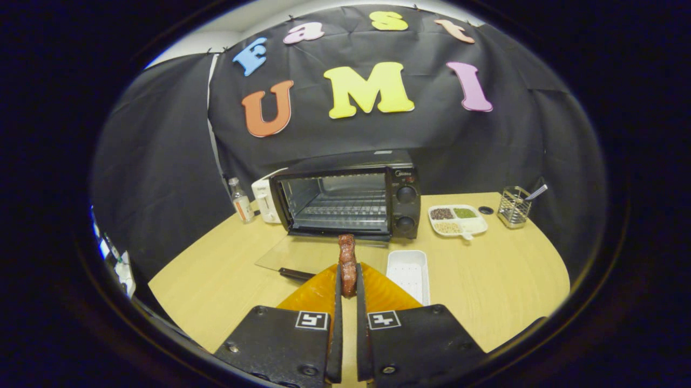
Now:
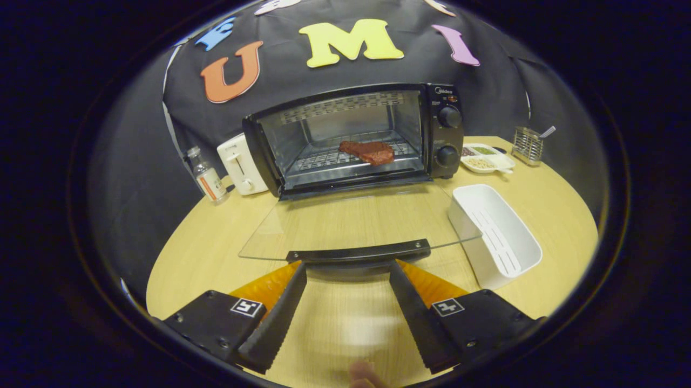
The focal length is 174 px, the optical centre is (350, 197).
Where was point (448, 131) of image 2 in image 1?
[406, 206]
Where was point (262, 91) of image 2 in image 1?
[291, 135]
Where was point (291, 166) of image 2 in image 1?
[301, 210]
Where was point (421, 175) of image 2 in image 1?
[386, 235]
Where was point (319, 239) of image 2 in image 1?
[303, 264]
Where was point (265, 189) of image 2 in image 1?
[281, 223]
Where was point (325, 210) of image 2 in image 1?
[314, 247]
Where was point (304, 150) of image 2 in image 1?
[316, 196]
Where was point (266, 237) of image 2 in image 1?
[274, 256]
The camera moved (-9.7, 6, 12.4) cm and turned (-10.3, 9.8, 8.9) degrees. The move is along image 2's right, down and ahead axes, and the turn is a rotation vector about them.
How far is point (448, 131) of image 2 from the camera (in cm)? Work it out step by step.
Match in image 1: (406, 206)
Lens distortion: too large to triangulate
Depth ≈ 21.1 cm
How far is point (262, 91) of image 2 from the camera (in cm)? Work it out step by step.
Match in image 1: (291, 135)
Lens distortion: too large to triangulate
Depth ≈ 43.9 cm
